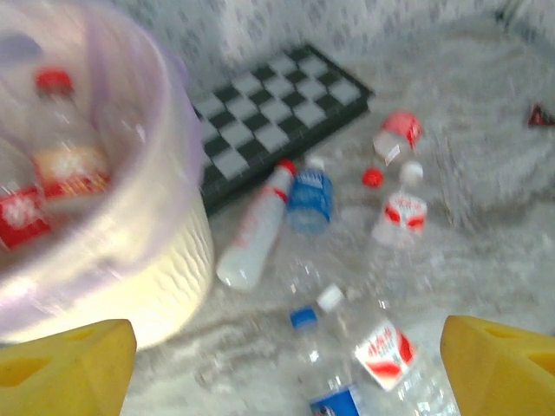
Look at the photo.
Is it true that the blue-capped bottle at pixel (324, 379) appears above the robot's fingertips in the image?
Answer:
No.
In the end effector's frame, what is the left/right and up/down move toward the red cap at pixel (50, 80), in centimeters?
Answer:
22.7 cm left, 4.4 cm up.
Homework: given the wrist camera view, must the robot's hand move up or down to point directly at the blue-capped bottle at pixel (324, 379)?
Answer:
Down.
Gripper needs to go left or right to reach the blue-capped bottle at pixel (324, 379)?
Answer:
Right.
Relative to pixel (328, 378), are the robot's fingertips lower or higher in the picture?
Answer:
Higher.
